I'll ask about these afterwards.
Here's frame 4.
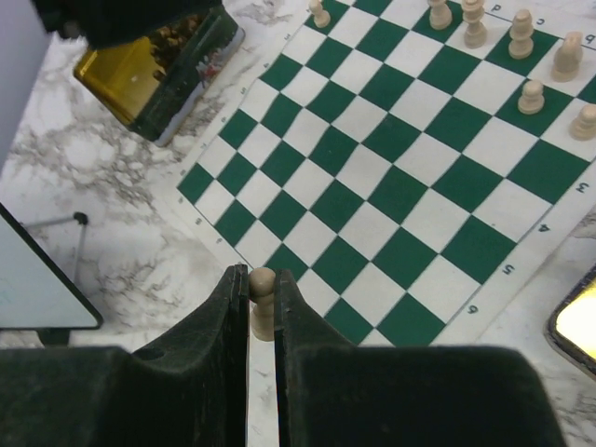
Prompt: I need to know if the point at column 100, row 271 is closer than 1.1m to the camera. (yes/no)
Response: yes

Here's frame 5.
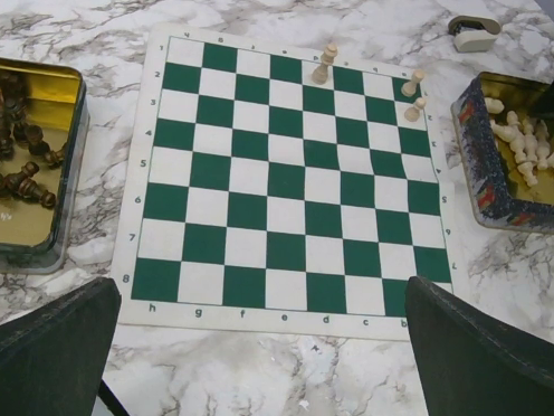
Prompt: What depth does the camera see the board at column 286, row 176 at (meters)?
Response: Approximately 0.482m.

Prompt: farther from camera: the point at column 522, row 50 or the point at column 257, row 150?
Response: My answer is the point at column 522, row 50.

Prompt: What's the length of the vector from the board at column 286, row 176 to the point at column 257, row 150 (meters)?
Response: That's roughly 0.039m.

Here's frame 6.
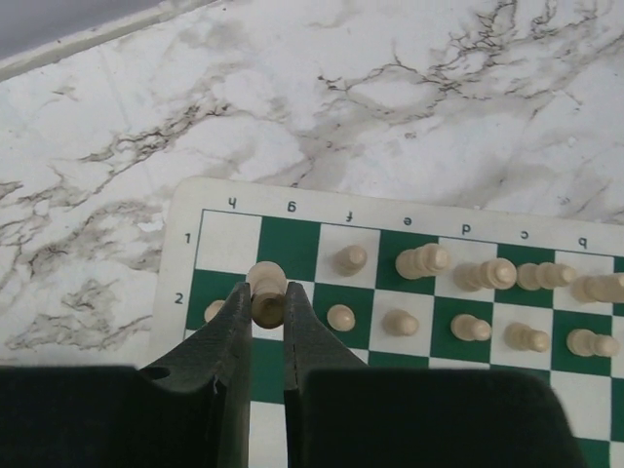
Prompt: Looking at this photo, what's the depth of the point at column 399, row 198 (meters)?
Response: Roughly 0.272m from the viewpoint.

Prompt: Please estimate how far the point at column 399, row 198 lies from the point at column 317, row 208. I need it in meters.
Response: Roughly 0.053m.

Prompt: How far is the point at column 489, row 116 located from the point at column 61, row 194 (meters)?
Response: roughly 0.282m

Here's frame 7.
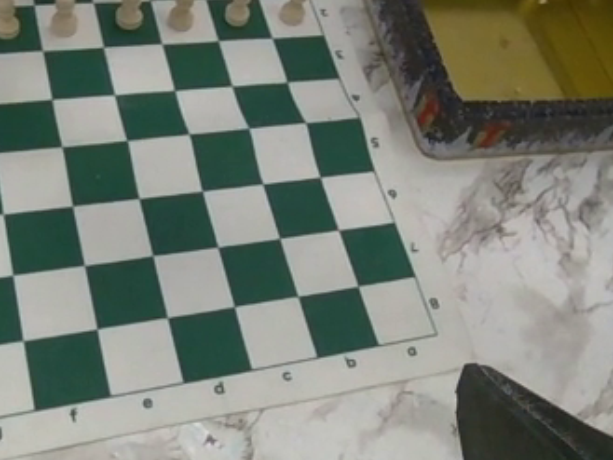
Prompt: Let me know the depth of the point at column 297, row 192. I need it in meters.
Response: Approximately 0.483m.

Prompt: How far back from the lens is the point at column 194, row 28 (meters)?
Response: Estimated at 0.526m.

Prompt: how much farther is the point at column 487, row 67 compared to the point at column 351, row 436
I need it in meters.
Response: Around 0.164m deeper.

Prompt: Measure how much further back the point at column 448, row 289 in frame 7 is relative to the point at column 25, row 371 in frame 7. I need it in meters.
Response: That's about 0.094m.

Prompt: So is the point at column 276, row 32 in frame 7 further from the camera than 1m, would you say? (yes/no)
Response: no

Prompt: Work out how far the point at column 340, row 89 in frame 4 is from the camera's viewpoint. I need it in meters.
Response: Maybe 0.386m.

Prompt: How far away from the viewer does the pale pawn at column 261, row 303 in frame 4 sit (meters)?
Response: Around 0.132m.

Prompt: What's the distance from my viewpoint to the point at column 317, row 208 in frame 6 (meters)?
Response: The depth is 0.267m.

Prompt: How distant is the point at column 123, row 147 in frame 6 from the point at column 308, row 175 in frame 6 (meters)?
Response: Somewhere around 0.121m.

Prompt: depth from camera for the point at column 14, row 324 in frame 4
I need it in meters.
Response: That's 0.457m.

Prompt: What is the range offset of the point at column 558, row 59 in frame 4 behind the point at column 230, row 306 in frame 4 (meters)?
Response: 0.186m, approximately.

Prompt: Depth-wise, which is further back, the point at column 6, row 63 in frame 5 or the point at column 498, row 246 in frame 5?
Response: The point at column 498, row 246 in frame 5.

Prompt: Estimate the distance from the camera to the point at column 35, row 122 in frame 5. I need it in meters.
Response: 0.445m from the camera.

